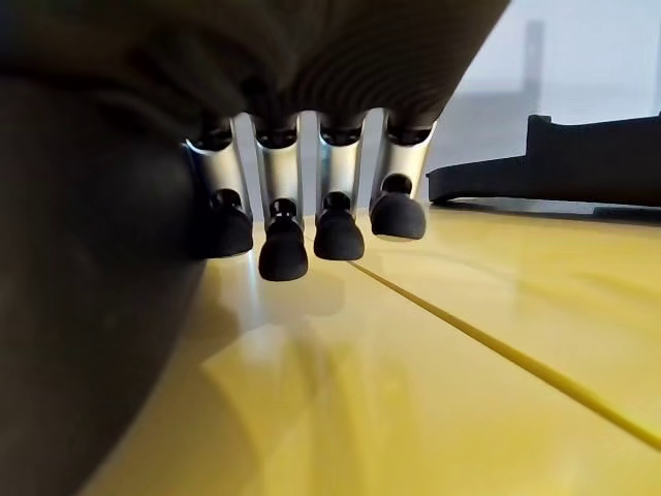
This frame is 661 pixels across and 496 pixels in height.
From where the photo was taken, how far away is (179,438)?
0.07m

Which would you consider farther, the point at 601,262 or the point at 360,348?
the point at 601,262

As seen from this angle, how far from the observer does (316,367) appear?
90 mm

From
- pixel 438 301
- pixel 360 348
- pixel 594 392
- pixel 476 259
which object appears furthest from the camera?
pixel 476 259

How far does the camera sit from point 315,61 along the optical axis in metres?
0.06

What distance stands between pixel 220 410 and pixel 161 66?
2.84 inches

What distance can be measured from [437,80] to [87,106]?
0.07 m

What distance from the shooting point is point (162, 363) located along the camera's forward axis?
8.2 centimetres

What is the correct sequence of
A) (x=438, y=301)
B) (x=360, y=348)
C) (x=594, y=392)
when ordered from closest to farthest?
(x=594, y=392)
(x=360, y=348)
(x=438, y=301)

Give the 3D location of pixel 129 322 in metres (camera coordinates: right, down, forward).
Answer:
(-0.038, 0.012, 0.067)

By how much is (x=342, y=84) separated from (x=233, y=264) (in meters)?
0.17

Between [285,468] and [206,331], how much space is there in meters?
0.09

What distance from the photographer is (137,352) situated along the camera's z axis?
0.07 m

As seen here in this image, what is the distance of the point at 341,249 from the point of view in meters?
0.10

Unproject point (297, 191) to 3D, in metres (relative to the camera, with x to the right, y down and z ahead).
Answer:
(-0.006, -0.024, 0.107)

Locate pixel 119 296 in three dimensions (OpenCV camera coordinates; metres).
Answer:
(-0.038, 0.006, 0.063)

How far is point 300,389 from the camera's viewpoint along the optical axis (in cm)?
8.2

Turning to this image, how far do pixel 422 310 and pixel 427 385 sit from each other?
4.6cm

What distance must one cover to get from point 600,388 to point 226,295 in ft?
0.48

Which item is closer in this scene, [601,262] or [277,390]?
[277,390]

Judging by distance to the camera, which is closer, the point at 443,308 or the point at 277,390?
the point at 277,390

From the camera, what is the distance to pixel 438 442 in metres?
0.06

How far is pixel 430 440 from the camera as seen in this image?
6.1cm
